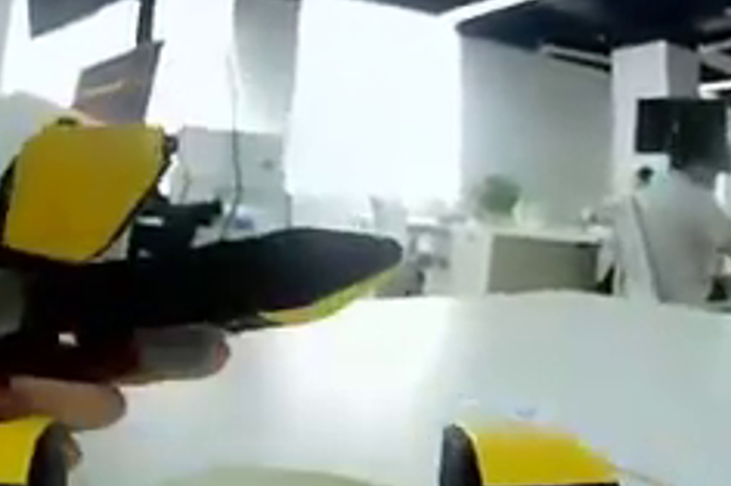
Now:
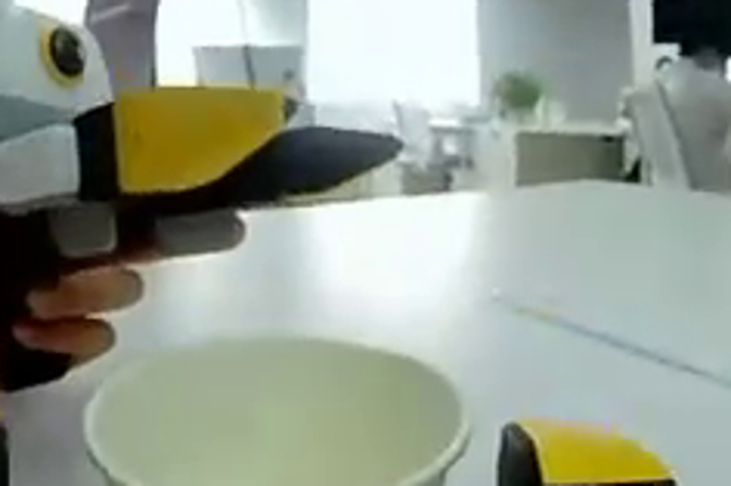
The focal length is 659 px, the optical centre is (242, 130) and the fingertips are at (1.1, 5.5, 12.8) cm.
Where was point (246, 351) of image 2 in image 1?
[245, 485]
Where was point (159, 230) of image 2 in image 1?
[138, 344]
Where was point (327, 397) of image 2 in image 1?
out of view
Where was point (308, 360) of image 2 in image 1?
out of view
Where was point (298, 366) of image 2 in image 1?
out of view
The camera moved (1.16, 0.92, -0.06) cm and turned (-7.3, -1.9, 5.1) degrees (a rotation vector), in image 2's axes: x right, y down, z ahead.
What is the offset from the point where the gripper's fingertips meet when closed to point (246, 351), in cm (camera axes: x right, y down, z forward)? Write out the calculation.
Match in image 1: (245, 485)
Lens distortion: too large to triangulate
Depth by eye ≈ 13.4 cm
Right of the camera ≈ 0.1 cm
Down from the camera ≈ 4.7 cm
Offset = (right, down, depth) - fingertips = (0.1, 4.7, 13.4) - (1.1, 5.5, 12.8) = (-1.0, -0.8, 0.6) cm
Between the fingers? maybe
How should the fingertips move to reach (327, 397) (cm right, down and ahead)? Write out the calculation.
Match in image 1: out of view, so can't triangulate
Depth by eye ≈ 13.1 cm
Right of the camera ≈ 1.8 cm
Down from the camera ≈ 5.7 cm
Offset = (right, down, depth) - fingertips = (1.8, 5.7, 13.1) - (1.1, 5.5, 12.8) = (0.7, 0.2, 0.3) cm
Between the fingers? yes
